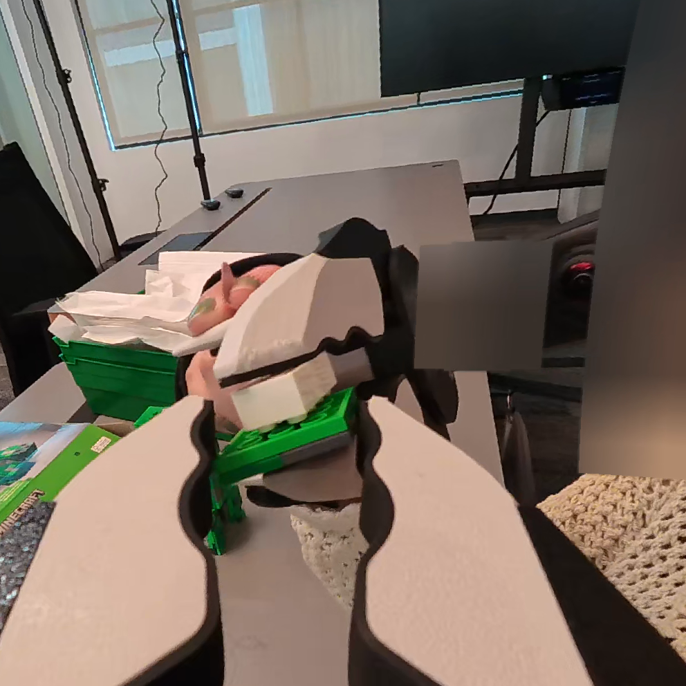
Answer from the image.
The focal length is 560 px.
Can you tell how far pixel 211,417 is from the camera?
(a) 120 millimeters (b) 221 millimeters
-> (a)
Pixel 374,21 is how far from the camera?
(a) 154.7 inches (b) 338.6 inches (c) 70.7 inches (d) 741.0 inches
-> (a)
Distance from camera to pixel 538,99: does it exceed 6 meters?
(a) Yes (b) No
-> (b)
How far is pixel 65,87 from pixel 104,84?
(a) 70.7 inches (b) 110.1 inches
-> (b)
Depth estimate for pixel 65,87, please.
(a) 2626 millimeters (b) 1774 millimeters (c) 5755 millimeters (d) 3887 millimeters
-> (b)
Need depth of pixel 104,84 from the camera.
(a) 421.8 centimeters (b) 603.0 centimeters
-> (a)
